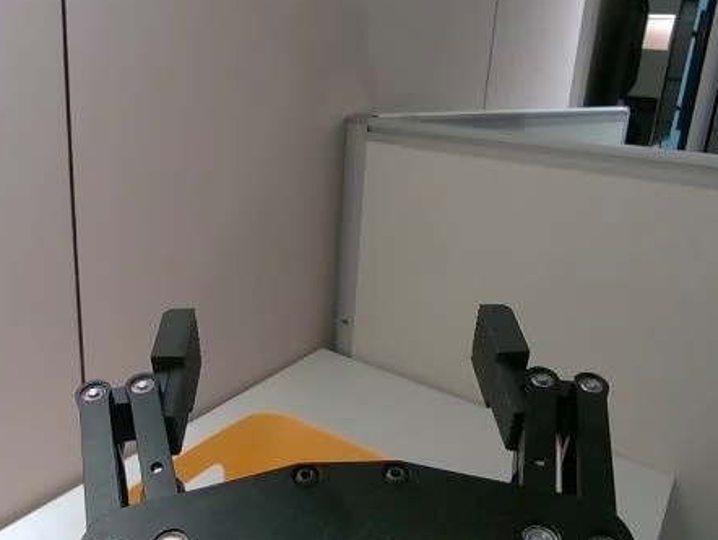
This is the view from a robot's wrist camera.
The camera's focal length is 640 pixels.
further back: the spot at column 639, row 119 or the spot at column 717, row 490 ... spot at column 639, row 119
the spot at column 592, row 365 ↔ the spot at column 200, row 82 distance (cm) ... 56.6
range to the spot at column 595, row 38 (cm) ... 194.4
depth to the spot at column 705, row 304 (cm) ... 71.8
camera-to-spot at column 592, row 365 distance (cm) ... 80.3
depth order the spot at column 553, row 347 vs the spot at column 200, row 82 - farther ... spot at column 553, row 347
